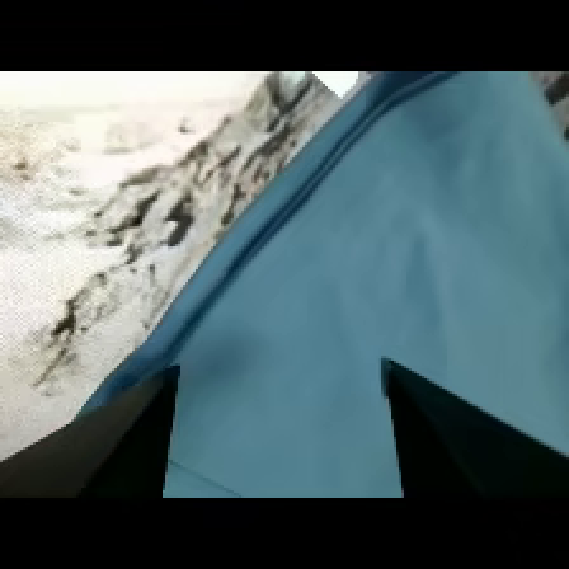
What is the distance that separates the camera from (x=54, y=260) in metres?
0.207

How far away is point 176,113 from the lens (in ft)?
0.693

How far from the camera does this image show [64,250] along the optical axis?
20.8 cm

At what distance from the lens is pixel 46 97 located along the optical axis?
194 millimetres

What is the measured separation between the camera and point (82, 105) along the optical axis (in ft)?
0.651

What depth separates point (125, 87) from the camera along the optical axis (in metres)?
0.202
